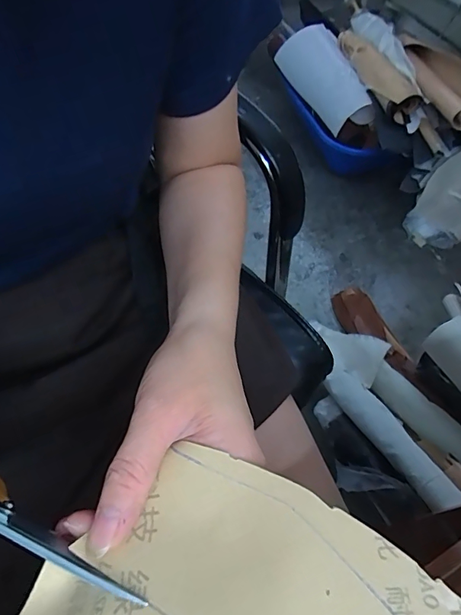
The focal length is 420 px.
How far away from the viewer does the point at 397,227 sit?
124.8 centimetres

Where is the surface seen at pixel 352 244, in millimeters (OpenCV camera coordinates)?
(352, -180, 1215)

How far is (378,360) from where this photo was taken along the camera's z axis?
2.782 ft

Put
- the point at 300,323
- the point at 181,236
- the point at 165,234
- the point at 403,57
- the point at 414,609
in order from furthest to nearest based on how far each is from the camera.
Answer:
the point at 403,57, the point at 300,323, the point at 165,234, the point at 181,236, the point at 414,609

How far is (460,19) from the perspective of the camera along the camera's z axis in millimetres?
1540

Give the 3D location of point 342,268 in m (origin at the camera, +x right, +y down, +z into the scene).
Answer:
(0.311, -0.110, 1.175)

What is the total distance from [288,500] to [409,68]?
1301 millimetres

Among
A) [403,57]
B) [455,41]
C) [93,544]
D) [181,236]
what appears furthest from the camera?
[455,41]

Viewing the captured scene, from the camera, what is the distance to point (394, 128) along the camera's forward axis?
1126 millimetres

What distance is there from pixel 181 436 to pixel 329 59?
131.6 centimetres

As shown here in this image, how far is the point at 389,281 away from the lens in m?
1.140

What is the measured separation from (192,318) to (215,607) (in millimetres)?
131

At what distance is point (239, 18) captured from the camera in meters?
0.290

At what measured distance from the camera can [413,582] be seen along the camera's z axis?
152mm

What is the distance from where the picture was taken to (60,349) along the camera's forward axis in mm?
363

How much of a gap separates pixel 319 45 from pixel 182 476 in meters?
1.374

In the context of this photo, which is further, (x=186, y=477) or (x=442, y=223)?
(x=442, y=223)

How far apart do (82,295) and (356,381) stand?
60.7 cm

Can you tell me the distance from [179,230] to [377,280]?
937 millimetres

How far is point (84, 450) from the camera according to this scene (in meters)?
0.337

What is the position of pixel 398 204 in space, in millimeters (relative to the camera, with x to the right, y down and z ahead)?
(509, -311, 1279)

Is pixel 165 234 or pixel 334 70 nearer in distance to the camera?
pixel 165 234

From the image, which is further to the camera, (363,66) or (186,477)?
(363,66)
